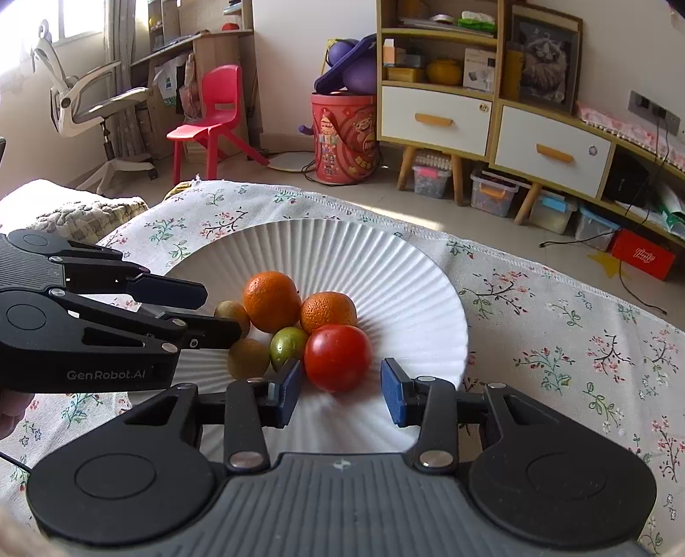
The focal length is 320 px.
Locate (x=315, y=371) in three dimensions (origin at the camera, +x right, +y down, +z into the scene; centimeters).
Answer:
(-1.4, 4.8, 16.1)

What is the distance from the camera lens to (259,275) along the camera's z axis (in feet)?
0.668

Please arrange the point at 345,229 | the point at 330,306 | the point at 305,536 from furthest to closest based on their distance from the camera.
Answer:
the point at 345,229
the point at 330,306
the point at 305,536

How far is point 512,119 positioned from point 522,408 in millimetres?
960

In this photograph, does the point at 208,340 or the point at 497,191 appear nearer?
the point at 208,340

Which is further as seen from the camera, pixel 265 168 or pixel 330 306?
pixel 265 168

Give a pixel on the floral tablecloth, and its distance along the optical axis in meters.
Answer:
(581,343), 0.209 meters

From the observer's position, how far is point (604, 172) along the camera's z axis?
68.1 centimetres

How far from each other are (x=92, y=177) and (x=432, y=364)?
1927 mm

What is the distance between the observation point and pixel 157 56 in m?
1.276

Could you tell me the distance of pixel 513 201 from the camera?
968 millimetres

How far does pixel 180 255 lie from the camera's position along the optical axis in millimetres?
291

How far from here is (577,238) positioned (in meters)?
0.894

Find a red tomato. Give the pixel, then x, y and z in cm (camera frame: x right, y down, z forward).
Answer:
[338,358], at (-0.2, 4.0, 15.8)

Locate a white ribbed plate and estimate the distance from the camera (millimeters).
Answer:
(387, 265), 228 millimeters

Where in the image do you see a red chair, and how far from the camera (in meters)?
[214,113], 1.249 meters

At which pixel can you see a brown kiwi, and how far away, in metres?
(248,359), 0.173 metres

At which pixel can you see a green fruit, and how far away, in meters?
(288,345), 0.177 meters

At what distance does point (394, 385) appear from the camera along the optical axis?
10.4 cm

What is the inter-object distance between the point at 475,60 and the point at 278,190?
908 mm

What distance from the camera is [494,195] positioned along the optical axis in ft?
3.189

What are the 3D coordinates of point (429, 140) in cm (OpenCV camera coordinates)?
(27.8, -44.4, 94.0)

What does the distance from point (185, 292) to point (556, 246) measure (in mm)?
1059
